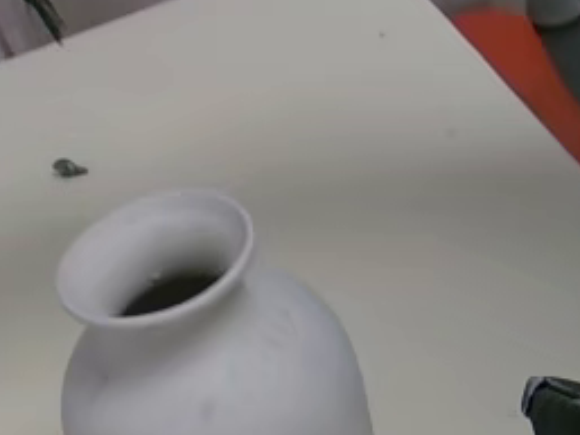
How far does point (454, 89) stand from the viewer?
1.611 ft

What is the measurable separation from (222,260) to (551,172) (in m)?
0.25

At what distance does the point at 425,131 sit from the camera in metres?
0.47

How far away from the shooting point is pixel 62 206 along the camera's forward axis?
1.596 feet

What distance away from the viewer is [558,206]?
396 mm

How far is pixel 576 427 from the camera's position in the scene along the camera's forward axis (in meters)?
0.10

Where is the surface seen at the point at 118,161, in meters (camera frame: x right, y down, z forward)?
(-0.099, -0.032, 0.514)

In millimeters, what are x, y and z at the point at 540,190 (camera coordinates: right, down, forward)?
(105, -10, 407)

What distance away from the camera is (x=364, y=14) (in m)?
0.59

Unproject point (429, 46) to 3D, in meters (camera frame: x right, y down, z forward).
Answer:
(0.076, -0.094, 0.536)

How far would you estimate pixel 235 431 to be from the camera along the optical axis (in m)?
0.20

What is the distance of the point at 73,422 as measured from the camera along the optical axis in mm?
204

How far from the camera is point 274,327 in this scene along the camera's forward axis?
0.682 feet
